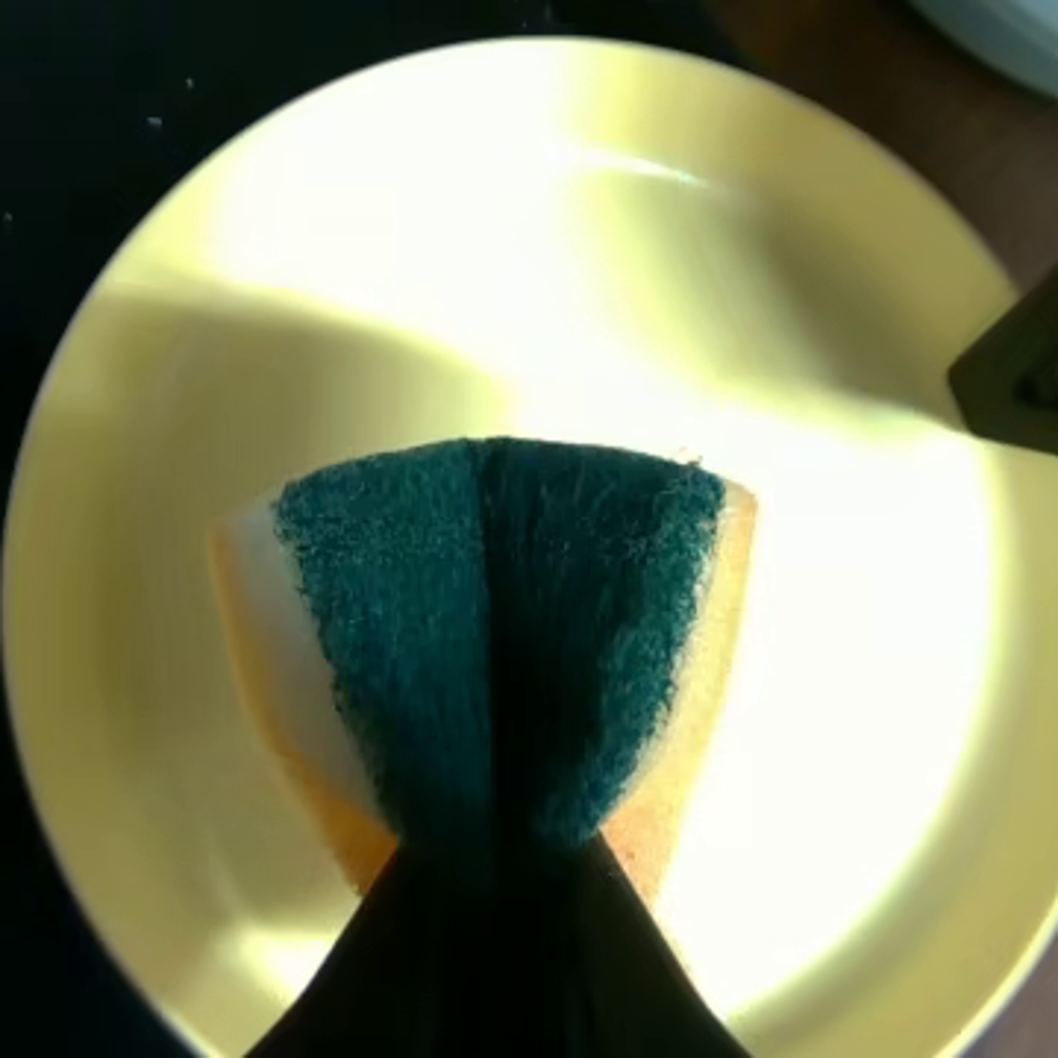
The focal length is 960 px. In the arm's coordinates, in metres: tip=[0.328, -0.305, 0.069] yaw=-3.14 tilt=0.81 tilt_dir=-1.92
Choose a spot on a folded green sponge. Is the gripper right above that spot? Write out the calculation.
Folded green sponge: pixel (498, 636)
Going straight down, the gripper lands at: (487, 868)
Offset right in the image ≈ -0.005 m
Offset up in the image ≈ 0.021 m
Image right, in the arm's axes = (cos(yaw), sin(yaw)) = (cos(-3.14), sin(-3.14)) = (-1.000, -0.002)
Image up, in the arm's axes = (-sin(yaw), cos(yaw)) = (0.002, -1.000)
Move = offset right × image right + offset up × image up = -0.005 × (-1.000, -0.002) + 0.021 × (0.002, -1.000) = (0.005, -0.021) m
Goal = tip + move = (0.328, -0.305) + (0.005, -0.021) = (0.333, -0.326) m
Length of the move = √(0.005² + (-0.021)²) = 0.022 m
Lined up (within 0.02 m)? 0.022 ≥ 0.02, so no
